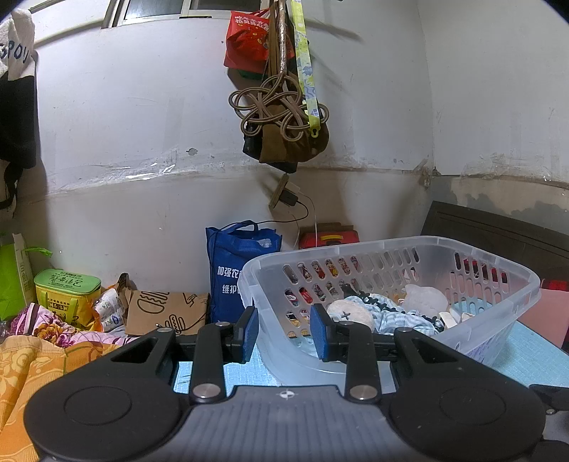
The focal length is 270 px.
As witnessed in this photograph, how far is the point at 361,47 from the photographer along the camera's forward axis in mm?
924

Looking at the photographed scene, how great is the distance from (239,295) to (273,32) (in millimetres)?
914

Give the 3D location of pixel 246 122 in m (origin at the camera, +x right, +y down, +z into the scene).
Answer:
(-0.115, -0.392, 0.718)

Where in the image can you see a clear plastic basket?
(391, 248)

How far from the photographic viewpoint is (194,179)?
88.8 centimetres

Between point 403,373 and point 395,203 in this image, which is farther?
point 395,203

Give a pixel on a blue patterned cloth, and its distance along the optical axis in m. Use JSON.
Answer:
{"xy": [400, 316], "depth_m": 0.228}

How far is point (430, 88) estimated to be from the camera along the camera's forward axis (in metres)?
1.079

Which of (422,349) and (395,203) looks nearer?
(422,349)

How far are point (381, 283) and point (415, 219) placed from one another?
3.679 feet

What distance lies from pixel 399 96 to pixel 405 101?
4.4cm

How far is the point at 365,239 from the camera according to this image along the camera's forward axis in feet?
3.911

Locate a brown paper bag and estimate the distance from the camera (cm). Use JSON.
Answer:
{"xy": [166, 313], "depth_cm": 88.1}

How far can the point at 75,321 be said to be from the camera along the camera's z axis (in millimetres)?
694

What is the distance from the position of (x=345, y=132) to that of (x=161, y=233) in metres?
0.848

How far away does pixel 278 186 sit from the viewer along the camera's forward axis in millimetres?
980

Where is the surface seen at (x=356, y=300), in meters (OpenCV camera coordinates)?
(0.070, 0.047, 0.250)

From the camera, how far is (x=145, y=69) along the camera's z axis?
705mm

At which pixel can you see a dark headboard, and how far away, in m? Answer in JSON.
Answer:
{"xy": [498, 227], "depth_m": 0.838}

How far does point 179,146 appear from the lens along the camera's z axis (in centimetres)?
84.1

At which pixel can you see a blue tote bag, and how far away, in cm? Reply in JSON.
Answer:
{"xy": [231, 269], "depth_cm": 87.5}

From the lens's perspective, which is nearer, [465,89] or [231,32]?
[231,32]

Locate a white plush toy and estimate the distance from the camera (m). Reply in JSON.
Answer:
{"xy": [350, 313], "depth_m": 0.237}
